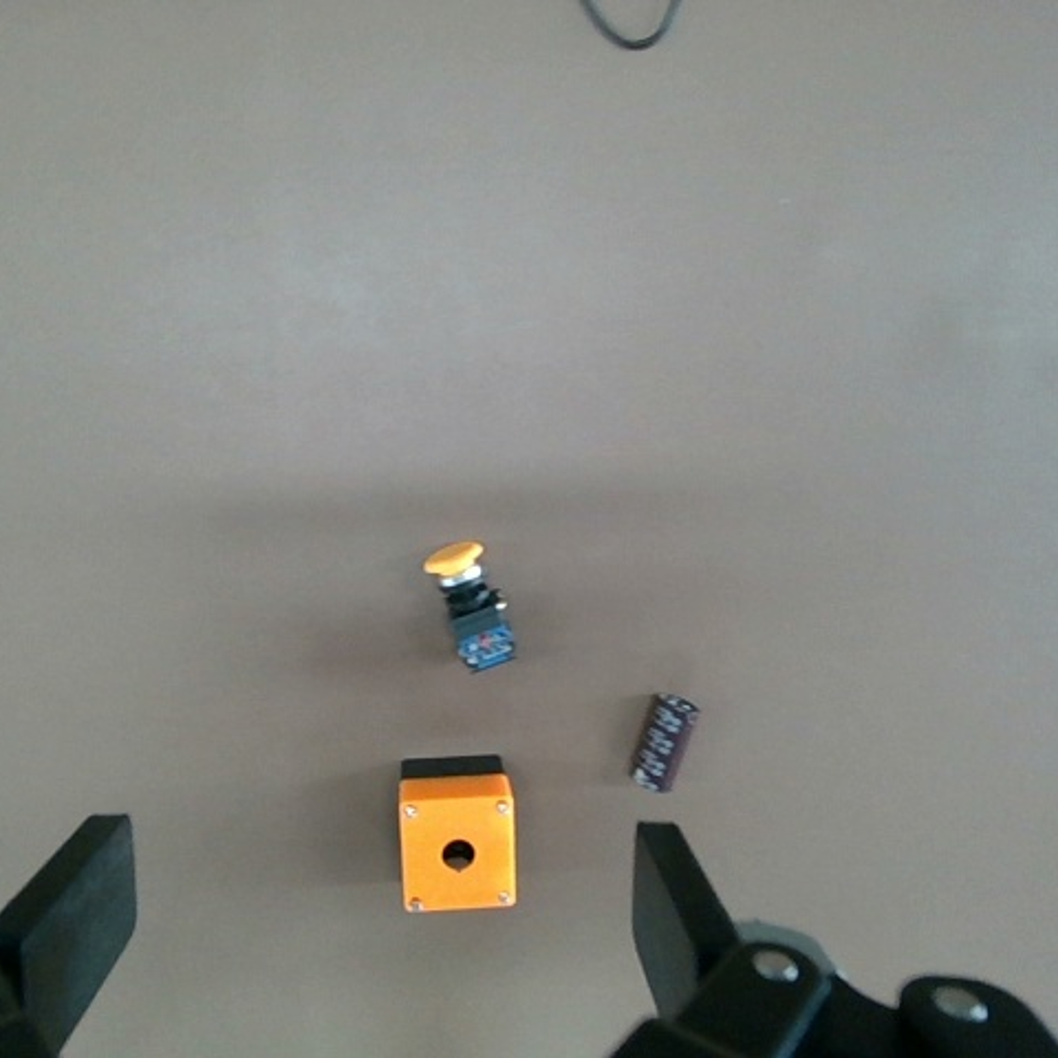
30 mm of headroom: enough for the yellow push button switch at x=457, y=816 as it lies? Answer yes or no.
No
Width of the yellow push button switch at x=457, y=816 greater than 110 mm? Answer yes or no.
No
